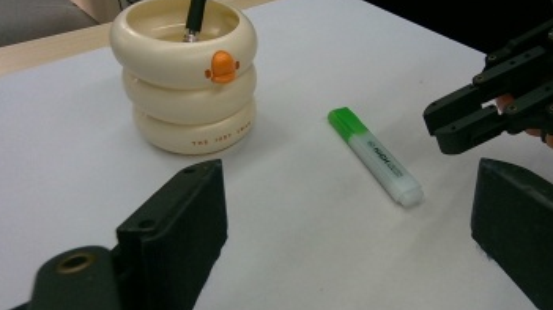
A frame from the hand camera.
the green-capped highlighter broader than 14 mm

yes

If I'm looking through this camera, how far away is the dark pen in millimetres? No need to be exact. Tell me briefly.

About 248 mm.

